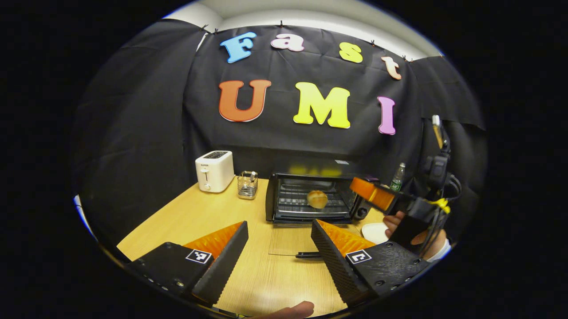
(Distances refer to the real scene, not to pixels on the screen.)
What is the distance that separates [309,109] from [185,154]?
75.5 cm

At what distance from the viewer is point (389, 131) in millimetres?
684

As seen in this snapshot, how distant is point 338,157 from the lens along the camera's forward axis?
72.9 centimetres

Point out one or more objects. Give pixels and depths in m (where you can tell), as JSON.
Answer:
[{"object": "bread roll", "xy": [317, 199], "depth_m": 0.402}, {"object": "small wire basket", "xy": [247, 184]}, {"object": "wooden table", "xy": [186, 221], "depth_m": 0.318}, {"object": "white toaster", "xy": [214, 170], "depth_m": 0.477}, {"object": "dark handle", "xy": [308, 254], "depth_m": 0.246}]

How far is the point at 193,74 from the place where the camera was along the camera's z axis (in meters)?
0.560

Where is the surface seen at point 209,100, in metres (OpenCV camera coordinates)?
(-0.402, -0.391, 0.640)

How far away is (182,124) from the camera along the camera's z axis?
634 millimetres

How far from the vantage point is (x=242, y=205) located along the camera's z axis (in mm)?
460

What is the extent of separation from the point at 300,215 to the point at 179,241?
1.163 feet

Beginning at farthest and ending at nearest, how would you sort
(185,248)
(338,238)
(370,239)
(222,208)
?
(222,208)
(370,239)
(338,238)
(185,248)

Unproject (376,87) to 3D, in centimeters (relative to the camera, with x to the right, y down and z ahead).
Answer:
(59.8, -53.7, 62.8)

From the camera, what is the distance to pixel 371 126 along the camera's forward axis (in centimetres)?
68.5

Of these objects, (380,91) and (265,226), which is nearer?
(265,226)

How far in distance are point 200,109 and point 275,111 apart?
0.430 metres

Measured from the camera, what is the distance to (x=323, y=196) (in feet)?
1.327

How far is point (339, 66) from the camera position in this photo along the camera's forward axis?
0.620 m

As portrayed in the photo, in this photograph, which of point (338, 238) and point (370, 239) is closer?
point (338, 238)
